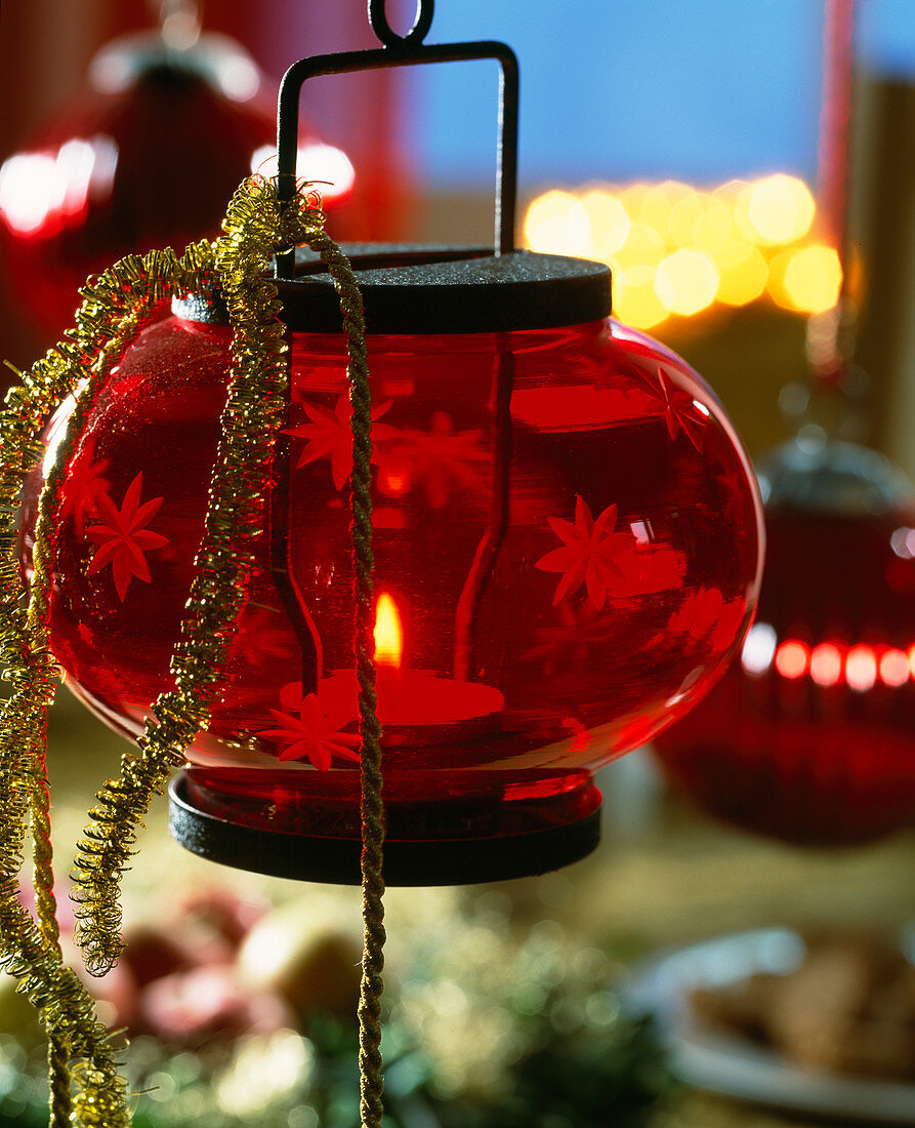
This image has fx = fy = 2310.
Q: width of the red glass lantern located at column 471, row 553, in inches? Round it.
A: Probably around 5 inches.
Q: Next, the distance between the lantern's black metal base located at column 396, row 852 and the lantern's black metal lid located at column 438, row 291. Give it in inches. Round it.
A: About 4 inches.
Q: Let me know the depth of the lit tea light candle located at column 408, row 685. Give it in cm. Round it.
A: Approximately 40 centimetres.
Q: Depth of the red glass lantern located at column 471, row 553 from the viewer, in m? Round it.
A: Maybe 0.39 metres.
